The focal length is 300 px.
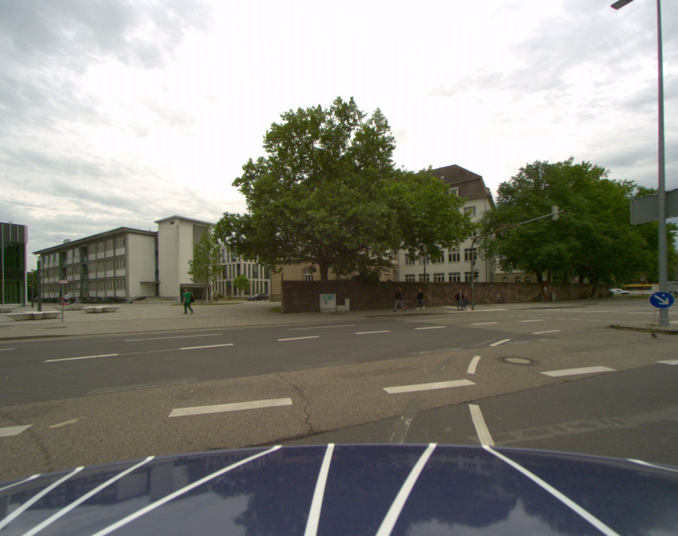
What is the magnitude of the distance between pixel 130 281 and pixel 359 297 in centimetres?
3903

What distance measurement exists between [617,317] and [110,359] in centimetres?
2040

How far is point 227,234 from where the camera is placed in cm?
2167

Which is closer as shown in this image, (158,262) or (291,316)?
(291,316)

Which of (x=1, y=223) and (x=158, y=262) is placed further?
(x=158, y=262)

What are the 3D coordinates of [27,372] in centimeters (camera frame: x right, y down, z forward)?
(-680, 229, 620)

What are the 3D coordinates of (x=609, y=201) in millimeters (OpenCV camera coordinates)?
(31501, -7591, 36812)

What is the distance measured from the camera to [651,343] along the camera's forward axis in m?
8.09

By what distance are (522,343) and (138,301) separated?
47755 millimetres

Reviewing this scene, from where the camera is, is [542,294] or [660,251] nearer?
[542,294]

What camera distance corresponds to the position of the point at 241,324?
638 inches

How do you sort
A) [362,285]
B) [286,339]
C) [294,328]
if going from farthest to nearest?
[362,285] > [294,328] > [286,339]

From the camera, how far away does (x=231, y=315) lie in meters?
20.2

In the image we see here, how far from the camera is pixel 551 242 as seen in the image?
32943mm

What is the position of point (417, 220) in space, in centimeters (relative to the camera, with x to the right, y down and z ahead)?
(503, -296, 1975)

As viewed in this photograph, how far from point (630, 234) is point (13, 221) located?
71.9 m

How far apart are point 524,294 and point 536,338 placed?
29.3m

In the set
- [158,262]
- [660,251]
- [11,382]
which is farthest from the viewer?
[158,262]

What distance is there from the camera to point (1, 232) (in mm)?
34762

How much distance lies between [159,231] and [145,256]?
4506mm

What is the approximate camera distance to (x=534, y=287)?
116ft

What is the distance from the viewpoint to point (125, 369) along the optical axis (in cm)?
636

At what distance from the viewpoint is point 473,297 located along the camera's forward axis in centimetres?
2440
